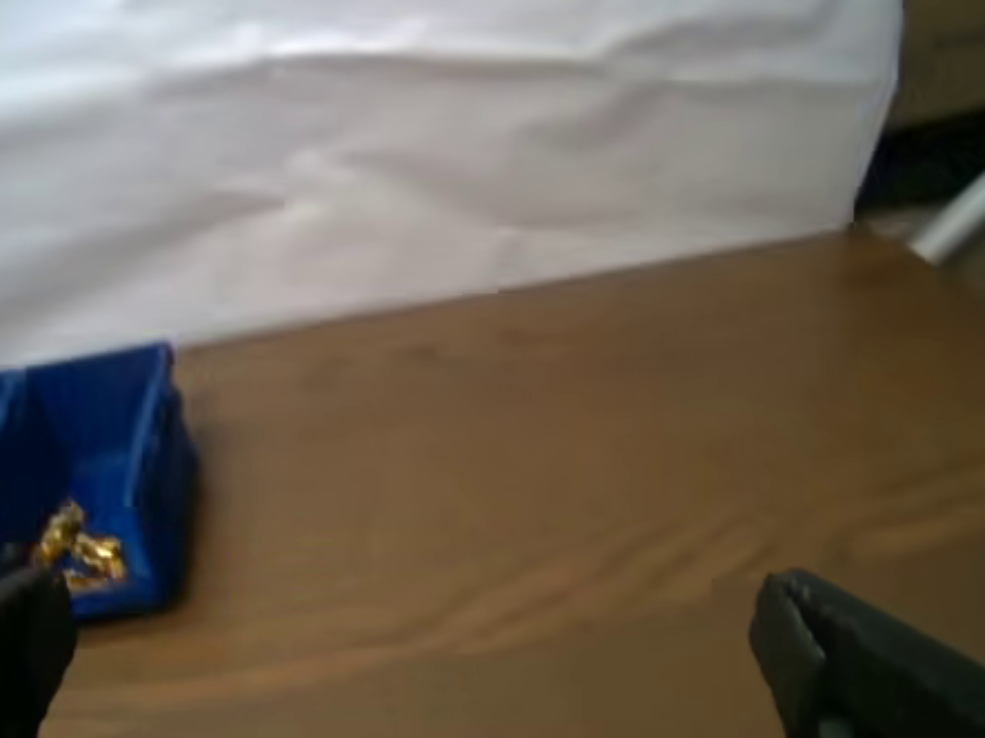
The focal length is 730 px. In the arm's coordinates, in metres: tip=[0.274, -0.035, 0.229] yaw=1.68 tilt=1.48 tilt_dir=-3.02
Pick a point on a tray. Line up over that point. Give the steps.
Tray: pixel (167, 492)
Going straight down, the gripper lands: below the picture
Error right in the picture ≈ -0.171 m
Error up in the picture ≈ 0.229 m
Picture right, in the arm's axes = (cos(yaw), sin(yaw)) = (cos(1.68), sin(1.68)) = (-0.109, 0.994)
Picture up, in the arm's axes = (-sin(yaw), cos(yaw)) = (-0.994, -0.109)
Move = error right * picture right + error up * picture up = -0.171 * (-0.109, 0.994) + 0.229 * (-0.994, -0.109) = (-0.209, -0.195) m
Goal = tip + move = (0.274, -0.035) + (-0.209, -0.195) = (0.065, -0.230) m
Distance to move = sqrt((-0.209)^2 + (-0.195)^2) = 0.286 m
Lined up already (within 0.02 m)? 0.286 >= 0.02, so no
